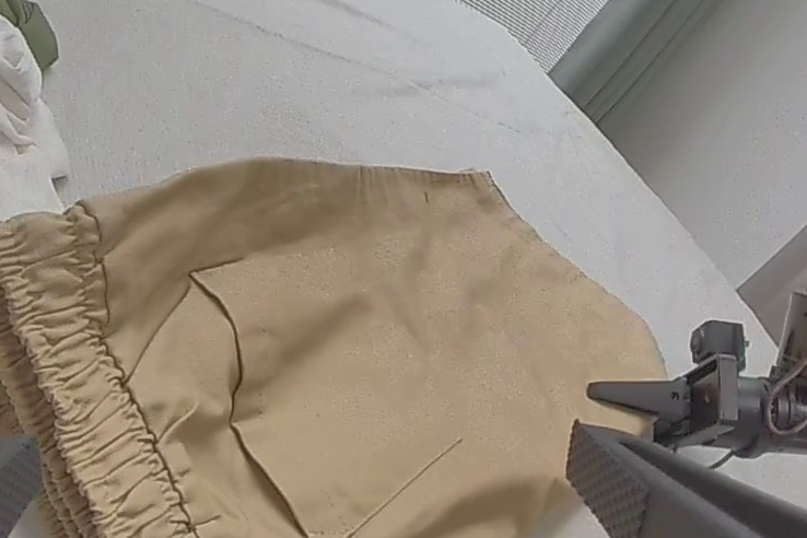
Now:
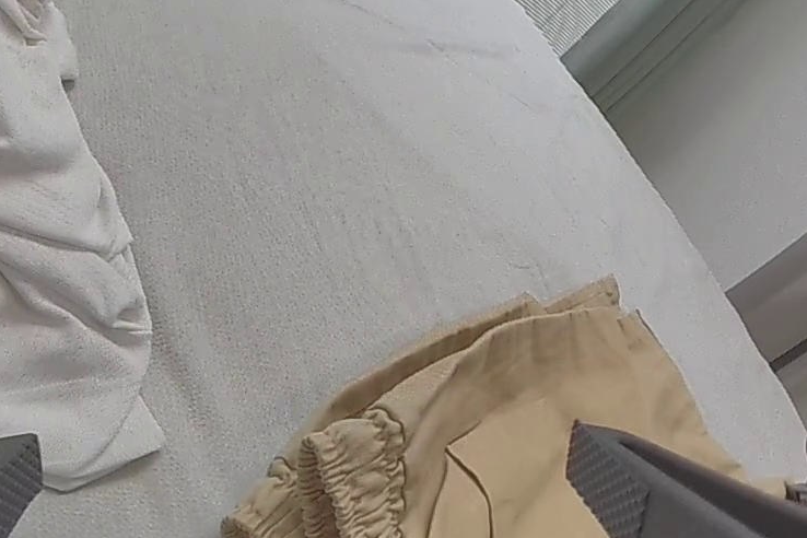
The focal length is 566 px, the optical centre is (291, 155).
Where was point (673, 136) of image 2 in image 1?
[670, 135]
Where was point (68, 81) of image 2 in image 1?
[59, 180]
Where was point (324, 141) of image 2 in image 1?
hidden
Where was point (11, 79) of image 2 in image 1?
[3, 192]
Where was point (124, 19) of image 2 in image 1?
[109, 104]
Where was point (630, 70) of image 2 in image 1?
[621, 75]
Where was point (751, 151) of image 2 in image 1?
[751, 140]
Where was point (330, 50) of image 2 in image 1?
[315, 105]
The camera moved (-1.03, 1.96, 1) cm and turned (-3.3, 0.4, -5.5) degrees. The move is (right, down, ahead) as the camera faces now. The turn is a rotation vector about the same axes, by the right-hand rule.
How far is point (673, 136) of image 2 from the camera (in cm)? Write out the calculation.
Match in image 1: (670, 135)
Lens distortion: too large to triangulate
Depth by eye: about 179.0 cm
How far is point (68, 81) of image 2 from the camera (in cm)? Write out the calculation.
Match in image 1: (59, 180)
Lens distortion: too large to triangulate
Depth by eye: about 26.2 cm
